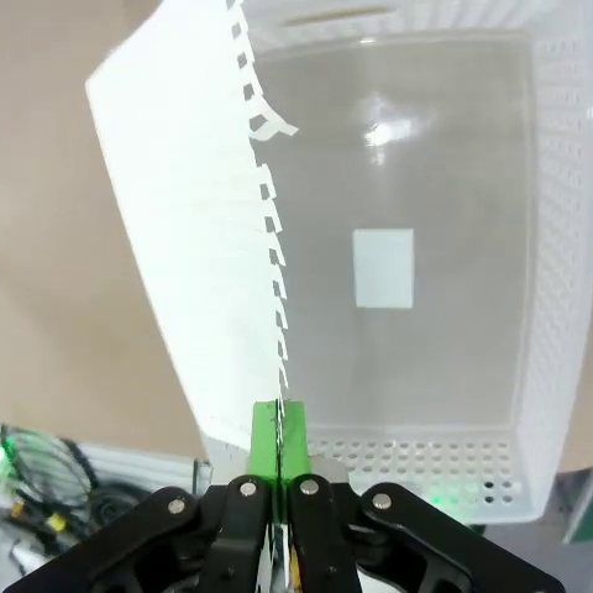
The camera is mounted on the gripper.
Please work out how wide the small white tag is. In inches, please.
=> The small white tag is roughly 1.4 inches across.
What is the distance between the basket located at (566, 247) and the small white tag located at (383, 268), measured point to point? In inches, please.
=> The vector from the basket to the small white tag has a length of 4.3 inches.
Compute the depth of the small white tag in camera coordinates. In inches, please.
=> The range from the camera to the small white tag is 10.4 inches.
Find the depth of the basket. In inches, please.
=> From where the picture was taken, the basket is about 7.3 inches away.
